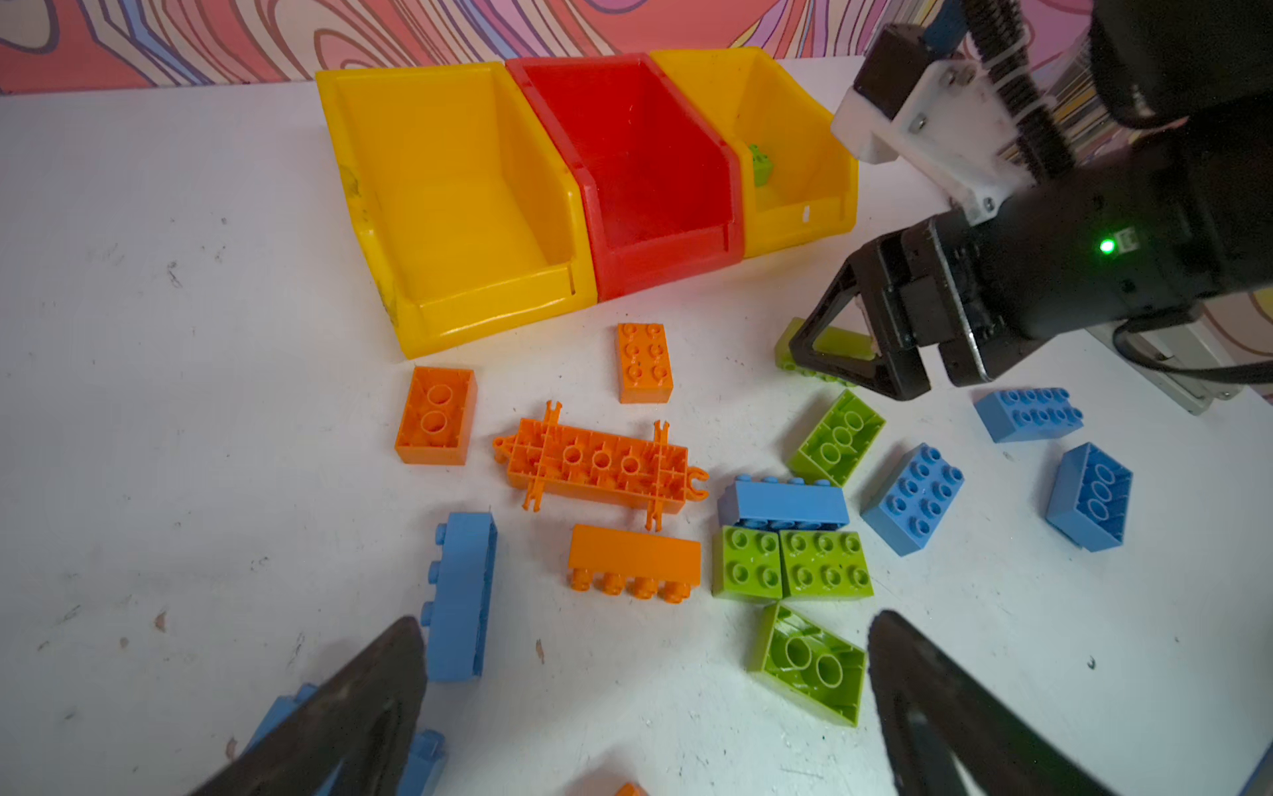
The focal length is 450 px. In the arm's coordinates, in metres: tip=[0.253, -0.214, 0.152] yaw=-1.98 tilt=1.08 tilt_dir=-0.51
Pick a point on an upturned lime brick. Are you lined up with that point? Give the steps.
Upturned lime brick: pixel (813, 665)
Going straight down, the gripper lands at: (579, 688)
Gap right in the image: about 0.111 m
Gap up in the image: about 0.008 m
Image right, in the arm's axes = (cos(yaw), sin(yaw)) = (cos(-1.98), sin(-1.98)) = (-0.398, -0.917)
Image up, in the arm's axes = (-sin(yaw), cos(yaw)) = (0.917, -0.398)
Move = gap right * image right + gap up * image up = 0.111 * (-0.398, -0.917) + 0.008 * (0.917, -0.398) = (-0.037, -0.105) m
New position = tip + move = (0.253, -0.214) + (-0.037, -0.105) = (0.216, -0.319) m
Distance to move = sqrt((-0.037)^2 + (-0.105)^2) = 0.111 m
Lined up (within 0.02 m)? 0.111 >= 0.02, so no
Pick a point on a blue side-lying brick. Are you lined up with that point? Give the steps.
Blue side-lying brick: pixel (458, 592)
Going straight down, the gripper lands at: (579, 688)
Gap right in the image: about -0.057 m
Gap up in the image: about 0.032 m
Image right, in the arm's axes = (cos(yaw), sin(yaw)) = (cos(-1.98), sin(-1.98)) = (-0.398, -0.917)
Image up, in the arm's axes = (-sin(yaw), cos(yaw)) = (0.917, -0.398)
Move = gap right * image right + gap up * image up = -0.057 * (-0.398, -0.917) + 0.032 * (0.917, -0.398) = (0.052, 0.040) m
New position = tip + move = (0.253, -0.214) + (0.052, 0.040) = (0.305, -0.174) m
Distance to move = sqrt(0.052^2 + 0.040^2) = 0.066 m
Lined up (within 0.02 m)? 0.066 >= 0.02, so no
